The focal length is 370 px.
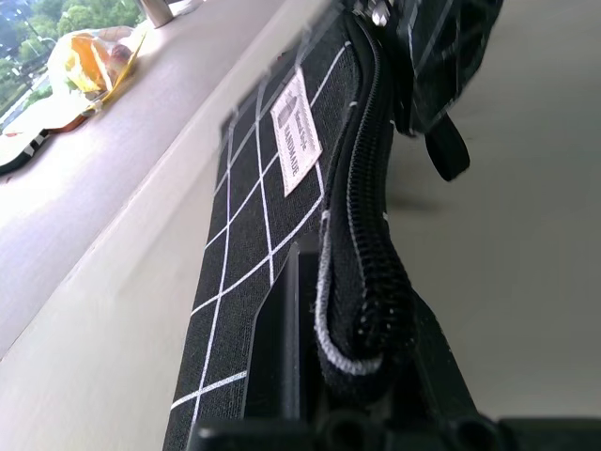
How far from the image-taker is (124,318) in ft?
0.552

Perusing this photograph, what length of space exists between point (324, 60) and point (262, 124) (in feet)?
0.184

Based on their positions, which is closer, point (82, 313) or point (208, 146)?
point (82, 313)

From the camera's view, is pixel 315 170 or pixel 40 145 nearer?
pixel 315 170

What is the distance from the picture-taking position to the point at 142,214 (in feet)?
0.738

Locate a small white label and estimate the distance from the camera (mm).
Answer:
(296,141), 142 mm

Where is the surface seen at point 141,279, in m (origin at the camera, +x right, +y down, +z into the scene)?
(-0.080, 0.029, 0.183)

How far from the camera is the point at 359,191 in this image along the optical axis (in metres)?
0.073

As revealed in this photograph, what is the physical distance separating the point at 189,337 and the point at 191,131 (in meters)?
0.182

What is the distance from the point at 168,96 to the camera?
0.354 metres

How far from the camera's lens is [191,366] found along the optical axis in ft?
0.436

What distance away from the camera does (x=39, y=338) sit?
18.0 centimetres

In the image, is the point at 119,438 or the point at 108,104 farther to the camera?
the point at 108,104

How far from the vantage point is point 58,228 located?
0.824 feet

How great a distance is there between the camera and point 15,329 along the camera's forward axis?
0.193 metres

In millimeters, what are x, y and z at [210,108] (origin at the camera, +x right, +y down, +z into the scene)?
(-72, -91, 295)

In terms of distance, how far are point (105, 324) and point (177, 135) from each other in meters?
0.162

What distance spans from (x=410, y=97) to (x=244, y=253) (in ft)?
0.279
